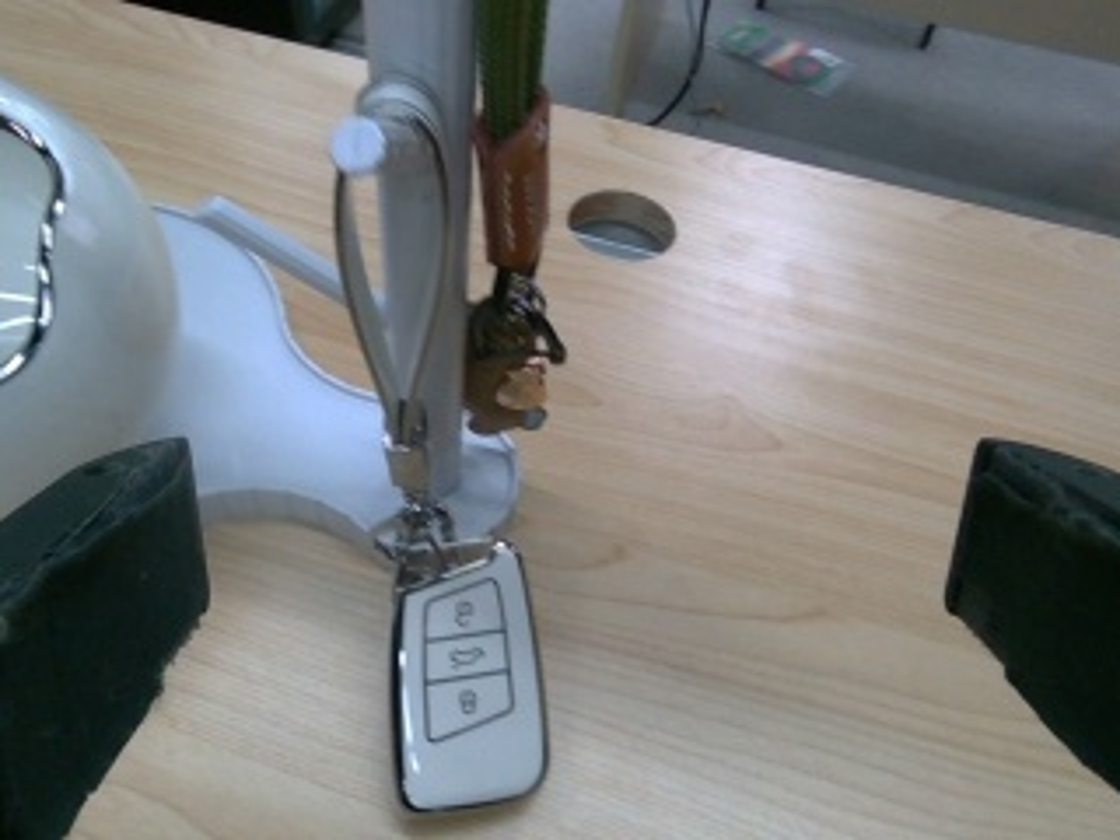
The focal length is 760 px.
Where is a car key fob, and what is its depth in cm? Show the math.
Pixel: (467, 659)
Endpoints: (396, 684), (536, 670)
Span in the image = sqrt((536 - 396)^2 + (684 - 670)^2) = 141 px
Actual span ≈ 3.5 cm
Depth = focal length * actual span / span in the image = 760 * 3.5 / 141 = 18.9 cm
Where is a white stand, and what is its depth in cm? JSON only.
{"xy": [281, 428], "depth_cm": 24.9}
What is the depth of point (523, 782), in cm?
18.7
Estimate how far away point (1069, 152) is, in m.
1.60
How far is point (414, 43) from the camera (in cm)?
12.5
